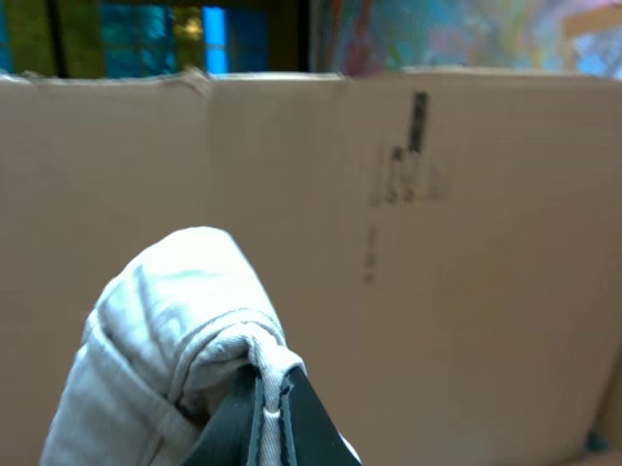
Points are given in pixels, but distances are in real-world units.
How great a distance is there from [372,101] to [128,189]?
257 mm

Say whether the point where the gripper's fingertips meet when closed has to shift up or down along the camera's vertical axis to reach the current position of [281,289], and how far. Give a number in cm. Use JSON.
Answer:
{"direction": "down", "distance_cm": 3.0}

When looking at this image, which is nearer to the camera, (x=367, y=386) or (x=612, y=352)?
(x=367, y=386)

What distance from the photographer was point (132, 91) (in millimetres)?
338

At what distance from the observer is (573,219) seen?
65.7 centimetres

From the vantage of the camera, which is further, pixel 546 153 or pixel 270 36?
pixel 270 36

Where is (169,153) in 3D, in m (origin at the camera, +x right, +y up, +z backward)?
(-0.127, 0.071, -0.368)

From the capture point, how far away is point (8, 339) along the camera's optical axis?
0.36 meters

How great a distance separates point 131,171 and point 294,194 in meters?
0.16

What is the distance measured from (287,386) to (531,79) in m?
0.56

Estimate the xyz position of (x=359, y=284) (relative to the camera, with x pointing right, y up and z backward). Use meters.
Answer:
(0.058, -0.063, -0.523)

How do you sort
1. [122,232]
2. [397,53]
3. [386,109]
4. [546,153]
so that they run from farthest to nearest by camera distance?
[397,53] > [546,153] > [386,109] > [122,232]

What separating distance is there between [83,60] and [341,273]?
2332mm

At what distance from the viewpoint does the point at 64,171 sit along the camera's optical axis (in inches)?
13.19

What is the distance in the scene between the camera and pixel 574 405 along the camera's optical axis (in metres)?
0.86

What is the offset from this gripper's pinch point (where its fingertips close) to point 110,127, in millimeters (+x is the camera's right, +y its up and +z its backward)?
(-159, 123, -245)

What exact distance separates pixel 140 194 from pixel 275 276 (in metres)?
0.17

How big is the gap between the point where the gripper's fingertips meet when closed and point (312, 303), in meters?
0.41

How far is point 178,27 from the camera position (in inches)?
91.42

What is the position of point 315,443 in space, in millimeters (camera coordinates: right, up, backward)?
(1, -30, -60)

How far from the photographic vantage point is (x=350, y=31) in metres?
1.81

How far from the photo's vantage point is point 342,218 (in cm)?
47.7

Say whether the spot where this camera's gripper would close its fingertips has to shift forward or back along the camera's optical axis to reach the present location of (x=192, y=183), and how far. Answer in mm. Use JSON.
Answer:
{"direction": "forward", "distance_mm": 292}

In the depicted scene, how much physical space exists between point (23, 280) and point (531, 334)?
0.73 metres

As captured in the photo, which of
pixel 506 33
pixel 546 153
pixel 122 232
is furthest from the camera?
pixel 506 33

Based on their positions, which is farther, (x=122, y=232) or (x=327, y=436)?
(x=122, y=232)

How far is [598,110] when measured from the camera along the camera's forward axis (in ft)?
1.95
